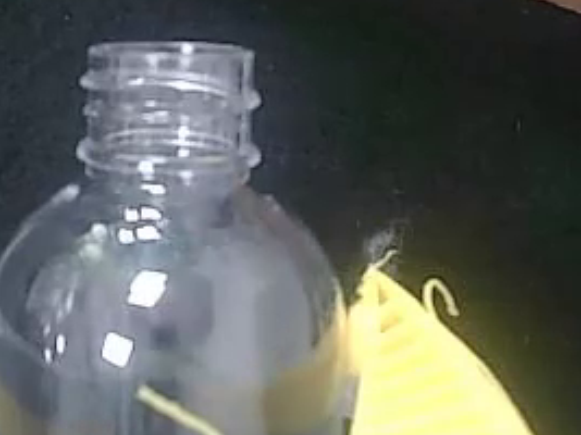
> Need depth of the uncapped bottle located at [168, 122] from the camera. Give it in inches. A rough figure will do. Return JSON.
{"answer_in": 4}
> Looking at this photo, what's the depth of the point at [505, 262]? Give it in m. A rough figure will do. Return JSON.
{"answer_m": 0.21}
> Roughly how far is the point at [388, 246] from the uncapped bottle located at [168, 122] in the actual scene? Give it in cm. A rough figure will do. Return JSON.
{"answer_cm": 10}
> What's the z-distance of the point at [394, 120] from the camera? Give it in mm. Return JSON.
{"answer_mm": 208}
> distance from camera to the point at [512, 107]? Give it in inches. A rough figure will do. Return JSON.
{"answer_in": 8}
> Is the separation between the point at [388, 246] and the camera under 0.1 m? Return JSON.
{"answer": false}
